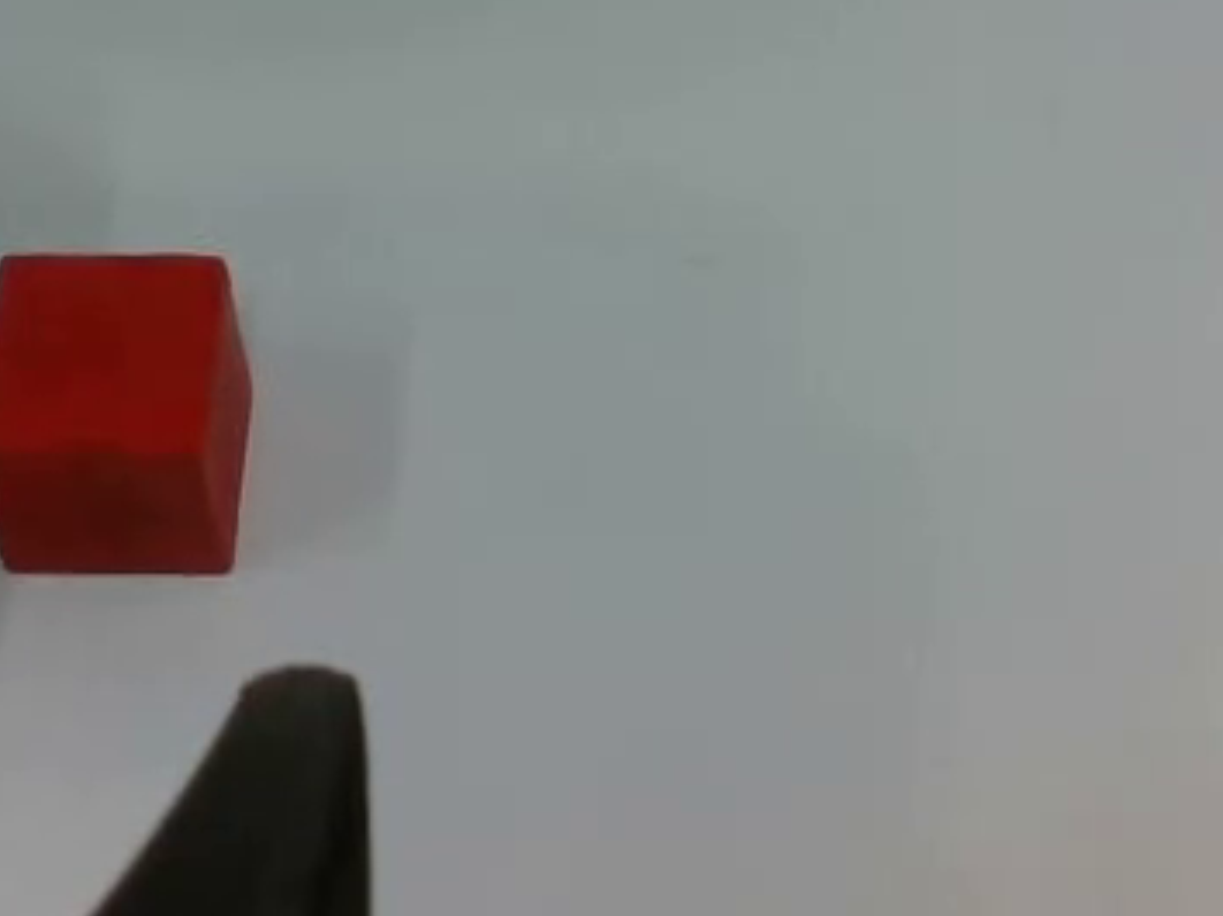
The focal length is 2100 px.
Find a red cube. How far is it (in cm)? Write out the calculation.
Position in the image: (108, 409)
Opposite edges: (108, 257), (108, 572)
Size in pixels = 572 - 257 = 315 px
Physical size ≈ 6.6 cm
Depth = focal length · physical size / size in pixels = 2100 · 6.6 / 315 = 44.0 cm
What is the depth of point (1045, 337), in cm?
47.7
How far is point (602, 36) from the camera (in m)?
0.542
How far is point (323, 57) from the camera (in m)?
0.541
